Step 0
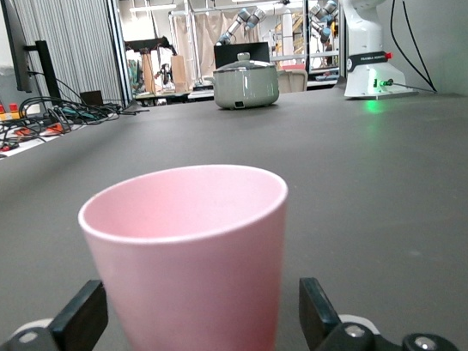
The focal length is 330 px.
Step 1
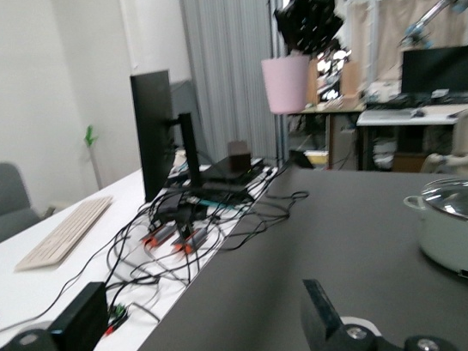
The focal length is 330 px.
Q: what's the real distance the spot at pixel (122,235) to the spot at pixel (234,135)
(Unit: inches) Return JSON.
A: {"estimate_in": 73.0}
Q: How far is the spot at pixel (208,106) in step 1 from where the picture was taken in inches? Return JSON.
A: {"estimate_in": 108.7}
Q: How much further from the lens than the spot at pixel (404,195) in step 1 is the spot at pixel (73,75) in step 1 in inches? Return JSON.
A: {"estimate_in": 56.2}
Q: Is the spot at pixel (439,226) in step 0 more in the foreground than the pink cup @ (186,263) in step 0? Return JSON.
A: {"estimate": false}
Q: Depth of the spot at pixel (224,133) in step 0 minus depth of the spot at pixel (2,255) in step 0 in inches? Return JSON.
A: {"estimate_in": 18.4}
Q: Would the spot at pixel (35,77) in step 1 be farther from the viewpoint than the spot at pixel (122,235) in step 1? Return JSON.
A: {"estimate": true}
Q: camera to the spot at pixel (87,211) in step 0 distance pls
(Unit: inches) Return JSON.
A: {"estimate_in": 4.6}
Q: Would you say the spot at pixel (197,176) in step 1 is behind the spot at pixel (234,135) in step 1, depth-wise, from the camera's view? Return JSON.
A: {"estimate": false}
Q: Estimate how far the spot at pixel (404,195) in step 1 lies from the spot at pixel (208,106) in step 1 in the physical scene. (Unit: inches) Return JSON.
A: {"estimate_in": 76.5}
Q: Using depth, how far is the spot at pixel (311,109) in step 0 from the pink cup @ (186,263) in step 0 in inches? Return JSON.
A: {"estimate_in": 37.5}
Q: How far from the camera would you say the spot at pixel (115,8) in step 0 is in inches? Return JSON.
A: {"estimate_in": 66.0}
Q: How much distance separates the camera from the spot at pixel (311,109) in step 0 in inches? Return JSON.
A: {"estimate_in": 38.8}
